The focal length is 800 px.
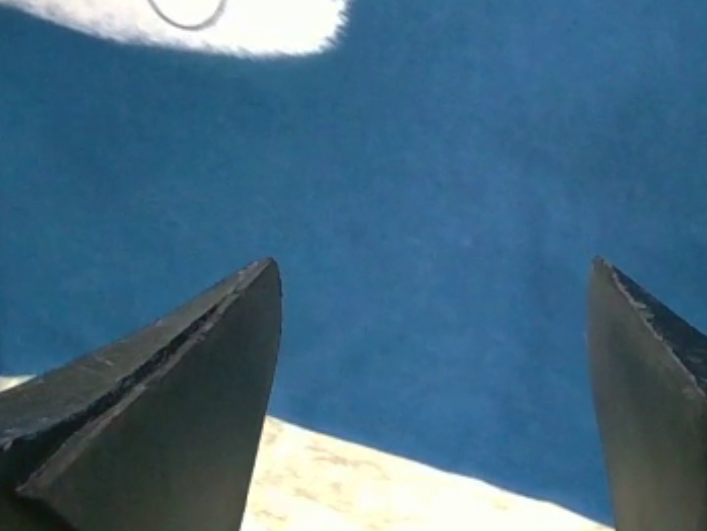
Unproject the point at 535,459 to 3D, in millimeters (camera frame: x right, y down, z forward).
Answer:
(54, 57, 236)

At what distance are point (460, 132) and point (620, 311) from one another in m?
0.111

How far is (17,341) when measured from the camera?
0.989ft

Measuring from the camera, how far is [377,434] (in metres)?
0.257

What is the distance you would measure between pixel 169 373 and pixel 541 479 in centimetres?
16.6

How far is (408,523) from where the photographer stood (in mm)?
264

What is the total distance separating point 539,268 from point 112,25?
15.2 centimetres

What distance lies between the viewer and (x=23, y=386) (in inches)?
3.85

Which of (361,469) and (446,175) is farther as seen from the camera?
(361,469)

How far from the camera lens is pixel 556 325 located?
0.222 m

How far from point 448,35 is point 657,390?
5.56 inches

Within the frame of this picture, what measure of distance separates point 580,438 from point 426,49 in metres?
0.119

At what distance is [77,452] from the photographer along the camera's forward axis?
0.078 meters

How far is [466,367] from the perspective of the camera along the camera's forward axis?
237 mm

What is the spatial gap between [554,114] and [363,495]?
0.139 meters

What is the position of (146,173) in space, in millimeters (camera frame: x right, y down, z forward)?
(-66, -30, 264)

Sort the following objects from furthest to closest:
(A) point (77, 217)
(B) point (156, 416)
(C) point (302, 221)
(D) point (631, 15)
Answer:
(A) point (77, 217), (C) point (302, 221), (D) point (631, 15), (B) point (156, 416)

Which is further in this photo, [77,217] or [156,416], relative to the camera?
[77,217]

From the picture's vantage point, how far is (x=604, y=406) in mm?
125

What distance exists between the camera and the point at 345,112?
229mm

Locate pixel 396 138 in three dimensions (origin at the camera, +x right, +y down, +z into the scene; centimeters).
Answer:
(1.2, -3.6, 22.5)

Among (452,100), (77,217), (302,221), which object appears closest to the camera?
(452,100)
